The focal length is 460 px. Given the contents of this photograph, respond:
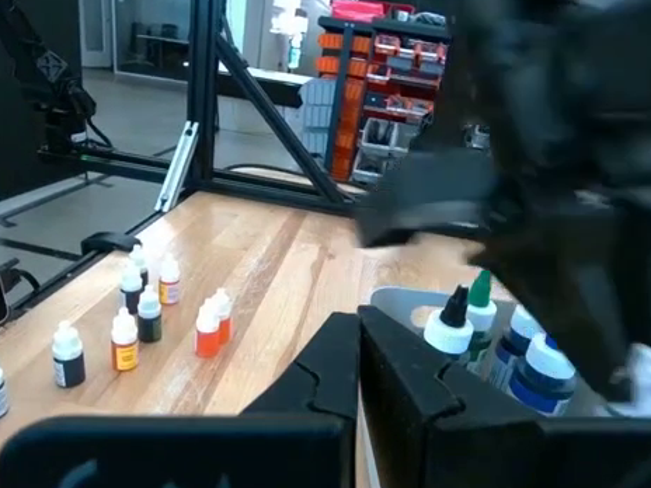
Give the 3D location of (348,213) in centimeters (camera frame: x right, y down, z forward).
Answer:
(3.4, -4.6, 69.6)

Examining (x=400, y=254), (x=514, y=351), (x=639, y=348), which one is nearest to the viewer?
(x=639, y=348)

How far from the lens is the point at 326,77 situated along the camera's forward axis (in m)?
2.551

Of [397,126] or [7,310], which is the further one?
[397,126]

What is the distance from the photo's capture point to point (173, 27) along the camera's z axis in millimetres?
4441

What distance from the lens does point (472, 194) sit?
0.491ft

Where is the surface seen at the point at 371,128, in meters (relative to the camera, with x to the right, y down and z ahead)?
(0.222, -0.571, 2.251)

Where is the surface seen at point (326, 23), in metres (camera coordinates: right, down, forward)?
(0.001, -1.157, 2.372)

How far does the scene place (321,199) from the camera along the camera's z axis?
0.705 metres

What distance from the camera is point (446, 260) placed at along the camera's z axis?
60.6 cm

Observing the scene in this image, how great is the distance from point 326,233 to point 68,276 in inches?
12.63

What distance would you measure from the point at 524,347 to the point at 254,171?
0.607 meters

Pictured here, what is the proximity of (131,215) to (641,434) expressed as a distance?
282.6 centimetres

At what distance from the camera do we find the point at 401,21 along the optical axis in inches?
85.63

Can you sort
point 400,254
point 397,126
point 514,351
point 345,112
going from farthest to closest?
point 345,112 > point 397,126 > point 400,254 > point 514,351

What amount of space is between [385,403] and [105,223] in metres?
2.689

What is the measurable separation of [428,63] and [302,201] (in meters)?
1.779

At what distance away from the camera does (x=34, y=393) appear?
0.299 meters

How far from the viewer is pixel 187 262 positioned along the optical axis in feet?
1.631

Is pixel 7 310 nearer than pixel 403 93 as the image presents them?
Yes

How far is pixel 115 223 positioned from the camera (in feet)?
8.132

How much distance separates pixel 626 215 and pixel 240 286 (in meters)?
0.362

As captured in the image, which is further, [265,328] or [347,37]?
[347,37]
